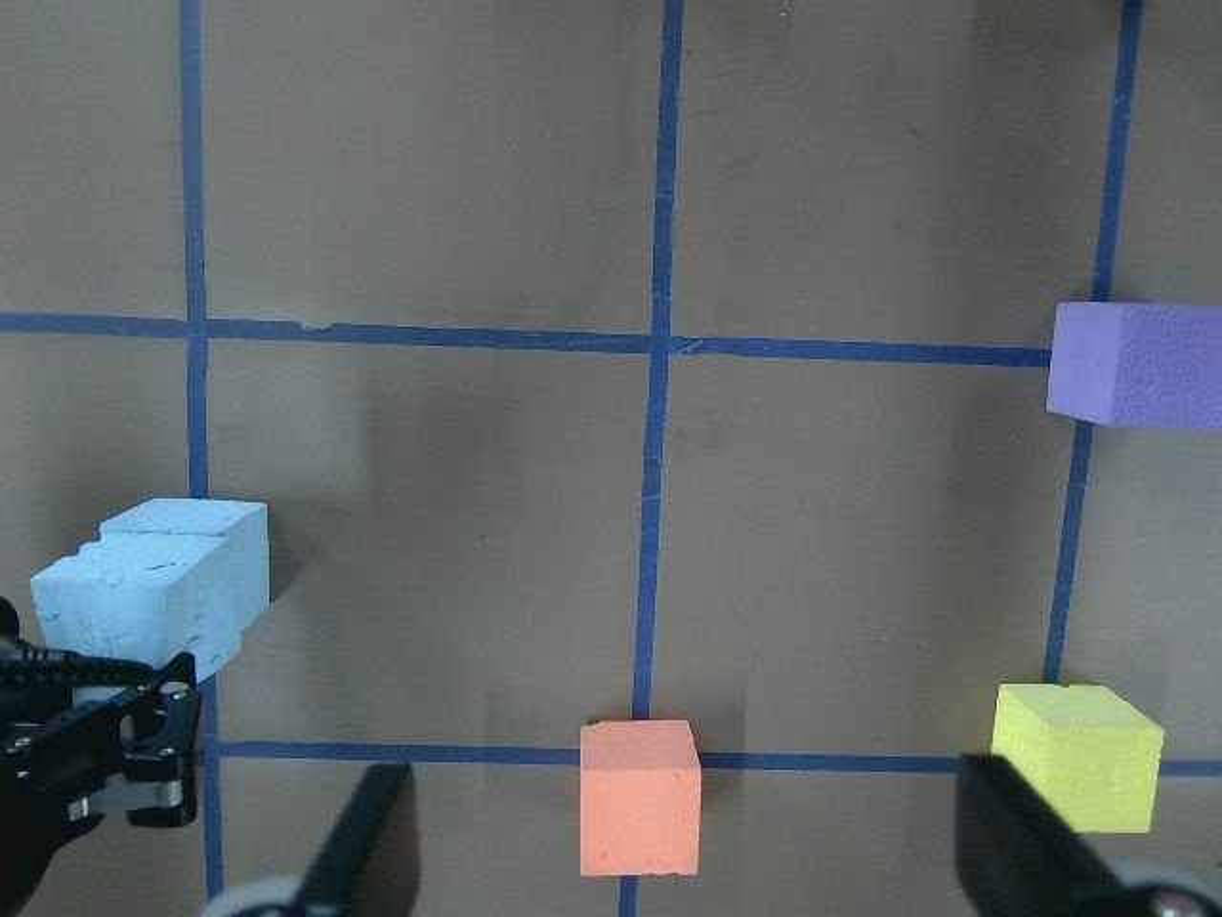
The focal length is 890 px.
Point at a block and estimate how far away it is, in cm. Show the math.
Pixel: (638, 765)
Edge pixels: (640, 721), (640, 874)
Apparent size = 874 - 721 = 153 px
Physical size: about 7.9 cm
Depth = focal length * physical size / apparent size = 890 * 7.9 / 153 = 46.0 cm
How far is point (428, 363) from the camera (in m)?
0.475
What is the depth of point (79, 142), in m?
0.452
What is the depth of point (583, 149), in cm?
45.8
